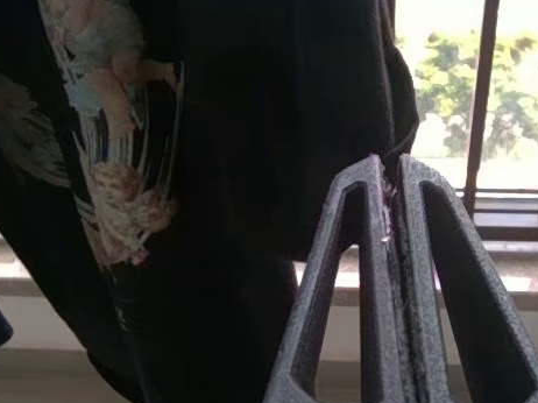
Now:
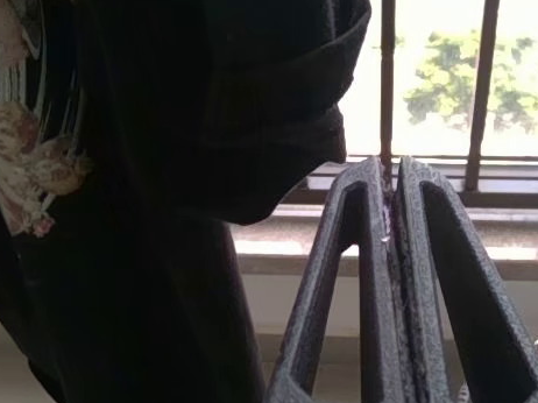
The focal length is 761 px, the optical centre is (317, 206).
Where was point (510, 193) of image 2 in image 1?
[505, 226]
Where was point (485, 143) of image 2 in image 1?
[480, 178]
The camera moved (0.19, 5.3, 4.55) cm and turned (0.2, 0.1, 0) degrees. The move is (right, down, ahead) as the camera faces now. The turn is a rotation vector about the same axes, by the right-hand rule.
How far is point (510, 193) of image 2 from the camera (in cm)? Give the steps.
In image 1: (505, 226)
Lens distortion: small
With the camera's turn undone = (505, 226) rotated by (-0.2, -0.1, 0) degrees = (504, 229)
Shift in y = 229 - 193 = 36 px
Pixels from centre = 229 - 206 = 23 px
Depth = (focal length * move down - pixels from centre * move ahead) / shift = (761 * 5.3 - 23 * 4.55) / 36 = (4033.3 - 104.65) / 36 = 3928.65 / 36 = 109.1 cm
